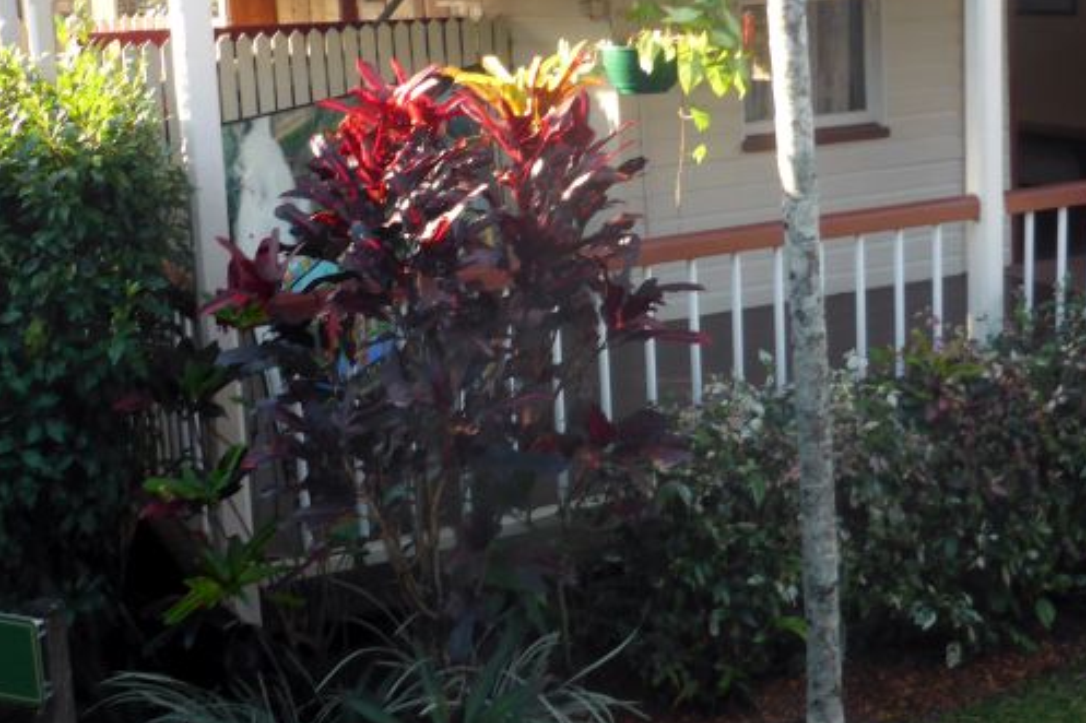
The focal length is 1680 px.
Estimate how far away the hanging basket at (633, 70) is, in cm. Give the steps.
Edge pixels: (600, 69), (677, 69)
True size: about 32.3 cm
Apparent size = 677 - 600 = 77 px
Depth = focal length * true size / apparent size = 1680 * 32.3 / 77 = 704.7 cm
